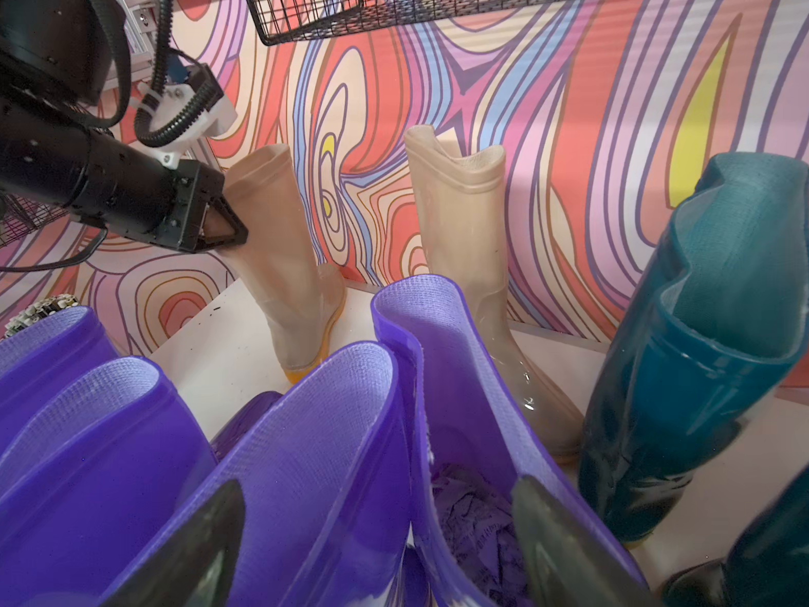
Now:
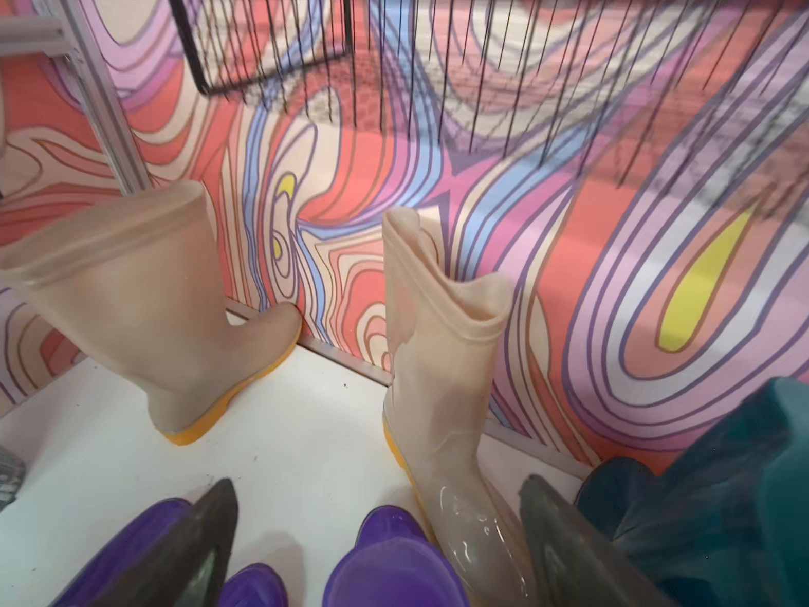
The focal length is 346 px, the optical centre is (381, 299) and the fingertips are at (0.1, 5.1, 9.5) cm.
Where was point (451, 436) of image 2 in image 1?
[481, 303]
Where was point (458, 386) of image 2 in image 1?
[476, 245]
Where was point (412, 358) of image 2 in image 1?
[439, 242]
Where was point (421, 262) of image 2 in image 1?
[433, 150]
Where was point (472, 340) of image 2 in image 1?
[476, 189]
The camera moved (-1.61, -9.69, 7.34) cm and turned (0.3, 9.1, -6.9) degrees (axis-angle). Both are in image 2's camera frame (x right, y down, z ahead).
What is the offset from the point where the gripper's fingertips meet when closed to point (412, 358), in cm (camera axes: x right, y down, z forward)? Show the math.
In image 1: (439, 242)
Lens distortion: small, but non-square pixels can throw off triangulation
Estimated depth: about 28.8 cm
Right of the camera: about 2.5 cm
Down from the camera: about 4.6 cm
Offset = (right, down, depth) - fingertips = (2.5, 4.6, 28.8) - (0.1, 5.1, 9.5) = (2.4, -0.5, 19.3) cm
Between the fingers? no
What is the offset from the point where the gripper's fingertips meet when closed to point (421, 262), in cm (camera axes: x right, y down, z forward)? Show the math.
In image 1: (433, 150)
Lens distortion: small, but non-square pixels can throw off triangulation
Estimated depth: about 24.8 cm
Right of the camera: about 2.8 cm
Down from the camera: about -2.5 cm
Offset = (right, down, depth) - fingertips = (2.8, -2.5, 24.8) - (0.1, 5.1, 9.5) = (2.7, -7.6, 15.3) cm
Between the fingers? no
